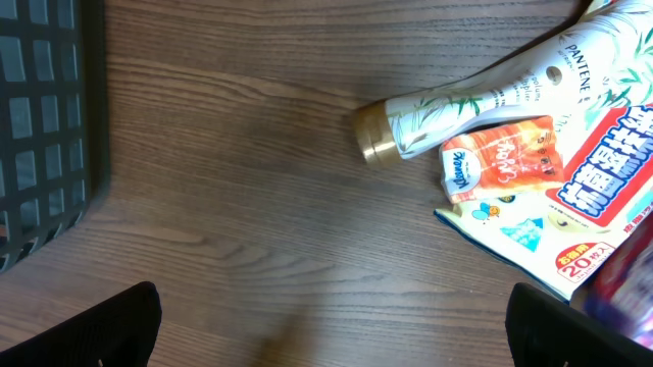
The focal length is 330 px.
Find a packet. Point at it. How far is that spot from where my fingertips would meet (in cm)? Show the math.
Where the fingertips would meet: at (324, 301), depth ≈ 9.5 cm
Packet: at (502, 161), depth ≈ 23.3 cm
Forward = object depth − fingertip depth = 23.3 − 9.5 = 13.8 cm
Right of the fingertips ≈ 12.5 cm
Down from the fingertips ≈ -5.0 cm
Distance = √(forward² + right² + down²) = √(13.8² + 12.5² + (-5.0)²) = 19.3 cm
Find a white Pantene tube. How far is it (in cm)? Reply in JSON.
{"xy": [586, 70], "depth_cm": 19.9}
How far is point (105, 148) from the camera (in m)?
0.32
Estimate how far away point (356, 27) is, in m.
0.26
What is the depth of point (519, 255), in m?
0.25
